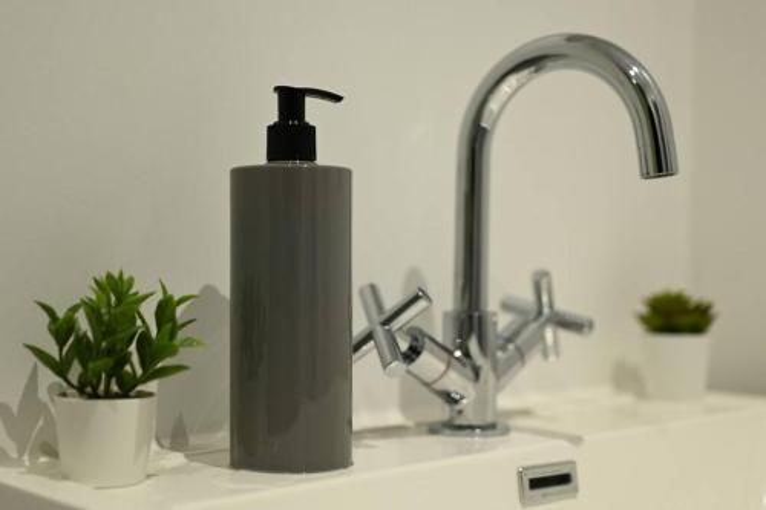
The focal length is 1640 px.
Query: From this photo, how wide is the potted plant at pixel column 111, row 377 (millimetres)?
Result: 95 mm
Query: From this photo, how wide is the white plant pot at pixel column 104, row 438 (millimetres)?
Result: 54 mm
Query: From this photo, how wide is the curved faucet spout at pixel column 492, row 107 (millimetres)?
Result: 132 mm
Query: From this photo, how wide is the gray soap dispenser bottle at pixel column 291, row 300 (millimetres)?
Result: 70 mm
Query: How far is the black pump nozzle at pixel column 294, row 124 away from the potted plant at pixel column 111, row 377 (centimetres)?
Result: 19.0 cm
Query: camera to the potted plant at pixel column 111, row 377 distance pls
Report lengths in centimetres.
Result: 94.7 cm
